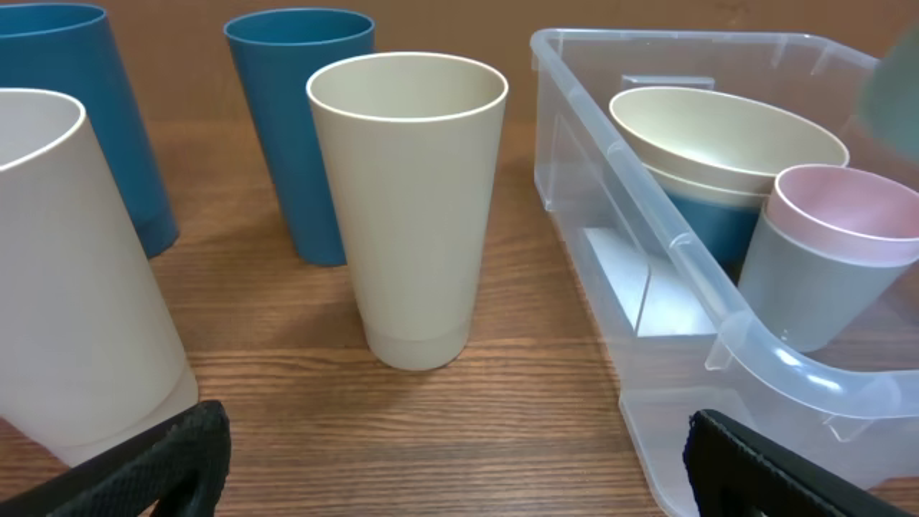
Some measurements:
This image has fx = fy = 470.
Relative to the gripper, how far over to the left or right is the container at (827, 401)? Right 10.4cm.
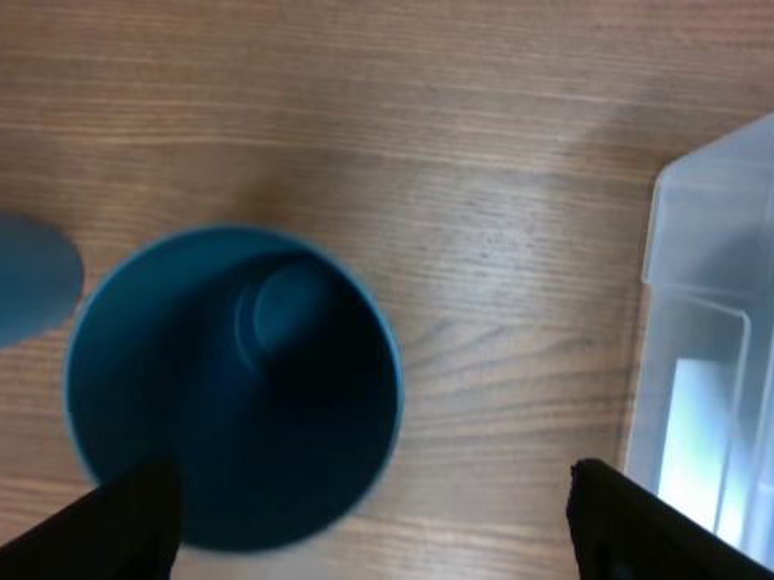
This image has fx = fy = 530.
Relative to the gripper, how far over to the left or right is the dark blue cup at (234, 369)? Left 7.6cm.
